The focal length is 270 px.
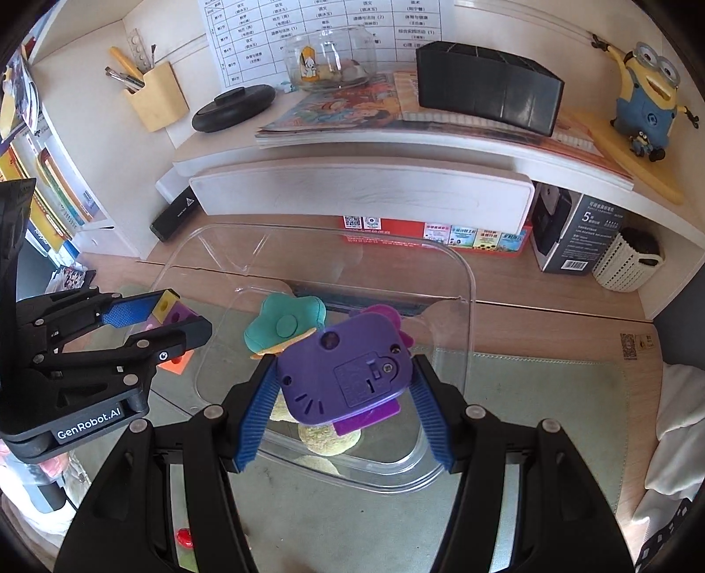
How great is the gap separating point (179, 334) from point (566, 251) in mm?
337

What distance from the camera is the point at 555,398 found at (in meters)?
0.173

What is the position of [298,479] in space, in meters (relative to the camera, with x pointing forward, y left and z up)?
(0.173, 0.037, -0.153)

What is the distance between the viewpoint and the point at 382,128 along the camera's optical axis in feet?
0.435

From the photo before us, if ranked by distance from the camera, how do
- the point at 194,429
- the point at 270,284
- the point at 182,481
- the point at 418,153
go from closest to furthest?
the point at 194,429 → the point at 418,153 → the point at 182,481 → the point at 270,284

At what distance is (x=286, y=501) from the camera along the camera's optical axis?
0.532 ft

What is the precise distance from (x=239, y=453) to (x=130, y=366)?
0.231 ft

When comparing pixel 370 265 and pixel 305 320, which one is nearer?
pixel 305 320

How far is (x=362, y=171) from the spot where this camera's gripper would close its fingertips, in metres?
0.102

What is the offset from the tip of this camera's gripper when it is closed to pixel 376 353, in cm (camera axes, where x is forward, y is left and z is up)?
(-2.3, -1.1, 1.0)

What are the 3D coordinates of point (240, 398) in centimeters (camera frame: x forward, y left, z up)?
(8.4, 3.6, -3.9)

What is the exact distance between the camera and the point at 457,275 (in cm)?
26.4

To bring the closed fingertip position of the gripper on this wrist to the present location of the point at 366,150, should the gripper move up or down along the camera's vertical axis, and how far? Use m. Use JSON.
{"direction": "up", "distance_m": 0.115}

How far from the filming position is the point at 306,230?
33.4 cm

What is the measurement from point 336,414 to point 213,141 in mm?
228

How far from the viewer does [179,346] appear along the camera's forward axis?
11.8 centimetres

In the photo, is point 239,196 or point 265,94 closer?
point 239,196

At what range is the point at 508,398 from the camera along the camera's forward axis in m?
0.185

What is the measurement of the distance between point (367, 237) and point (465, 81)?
7.87 inches

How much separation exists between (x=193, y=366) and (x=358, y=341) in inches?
8.62

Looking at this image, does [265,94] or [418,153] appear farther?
[265,94]

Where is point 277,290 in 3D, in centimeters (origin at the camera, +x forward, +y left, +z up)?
(28.5, 7.3, -0.4)

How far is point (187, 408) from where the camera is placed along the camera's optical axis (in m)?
0.216

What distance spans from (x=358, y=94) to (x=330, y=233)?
0.172 meters

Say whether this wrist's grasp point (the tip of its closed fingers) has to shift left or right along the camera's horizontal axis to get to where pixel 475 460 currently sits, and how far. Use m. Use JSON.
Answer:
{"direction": "right", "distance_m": 0.033}

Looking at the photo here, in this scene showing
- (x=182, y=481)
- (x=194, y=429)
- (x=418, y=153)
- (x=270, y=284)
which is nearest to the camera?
(x=194, y=429)

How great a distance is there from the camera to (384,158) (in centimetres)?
13.7
